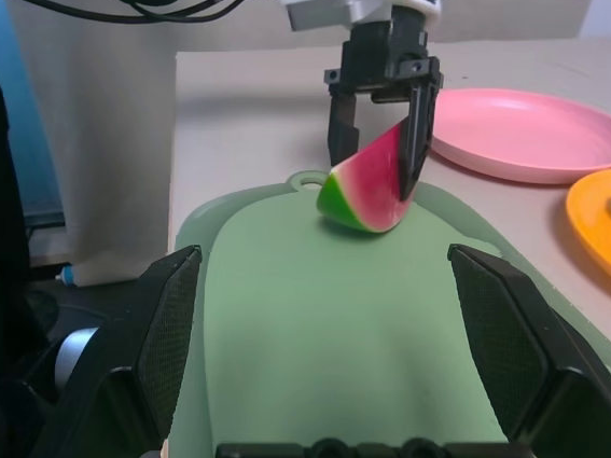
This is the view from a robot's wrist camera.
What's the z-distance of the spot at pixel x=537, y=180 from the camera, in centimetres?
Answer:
33.8
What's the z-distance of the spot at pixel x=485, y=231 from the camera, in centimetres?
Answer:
29.1
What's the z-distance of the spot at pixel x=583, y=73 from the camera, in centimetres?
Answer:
59.1
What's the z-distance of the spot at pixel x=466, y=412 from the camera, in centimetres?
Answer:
18.2
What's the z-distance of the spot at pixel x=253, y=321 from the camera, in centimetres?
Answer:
21.9
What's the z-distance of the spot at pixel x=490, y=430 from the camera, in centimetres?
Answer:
17.6
